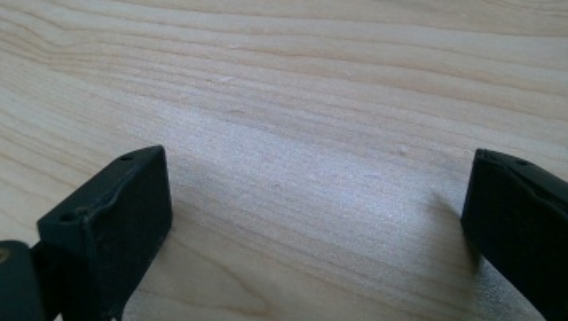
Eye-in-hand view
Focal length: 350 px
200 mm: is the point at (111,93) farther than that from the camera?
No.
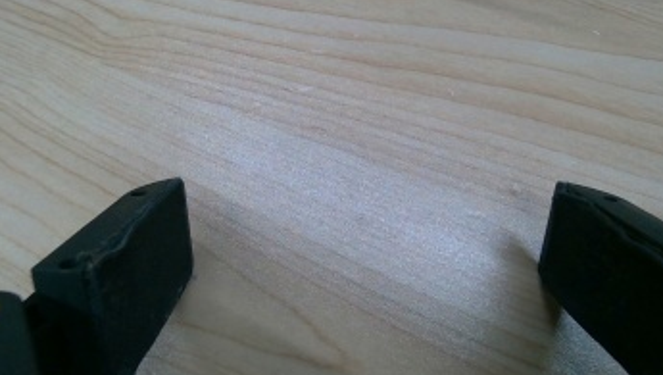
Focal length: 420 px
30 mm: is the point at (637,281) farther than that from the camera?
Yes.
